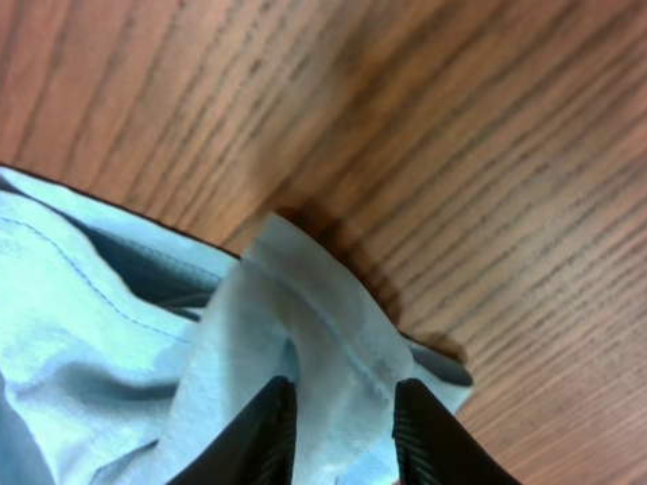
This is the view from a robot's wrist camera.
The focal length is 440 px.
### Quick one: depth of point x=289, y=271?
~4.9 inches.

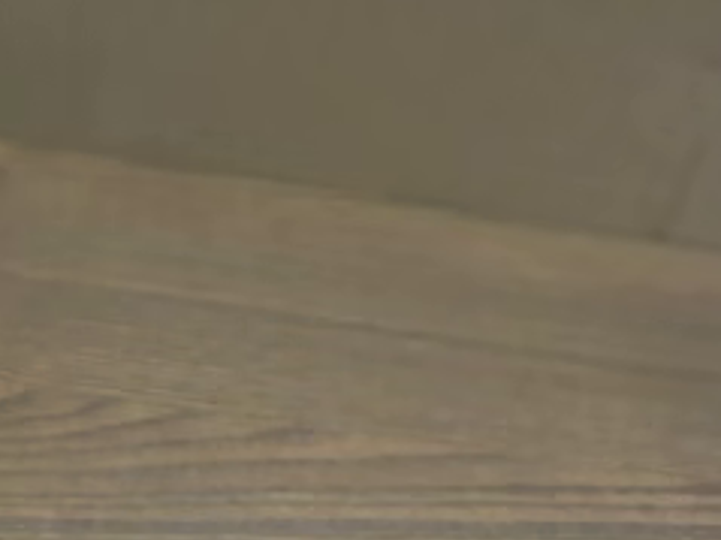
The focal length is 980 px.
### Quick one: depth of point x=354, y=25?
~23.1 inches.

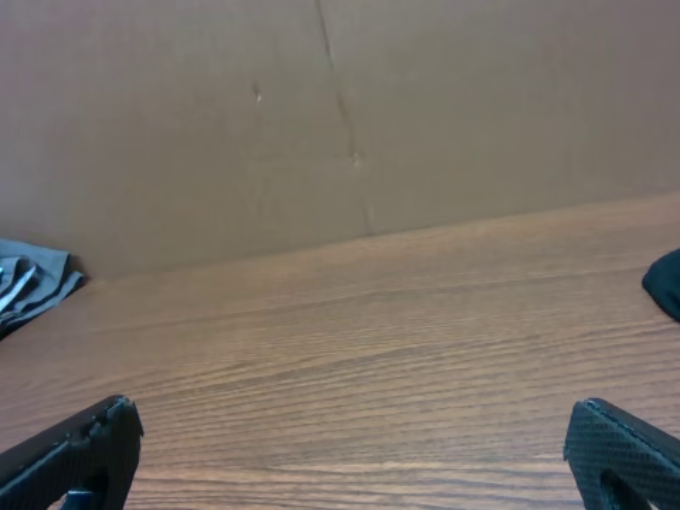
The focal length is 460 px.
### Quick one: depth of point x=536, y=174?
~22.3 inches.

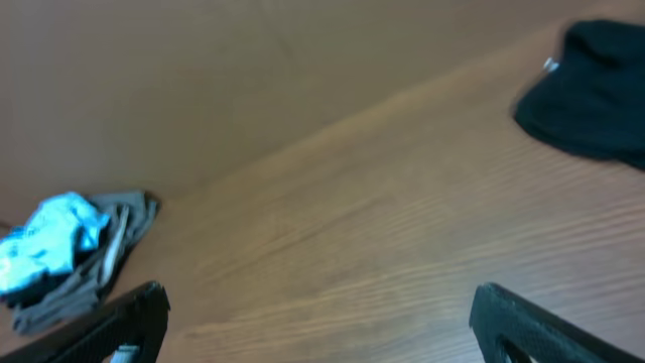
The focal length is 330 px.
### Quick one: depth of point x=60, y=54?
~22.3 inches.

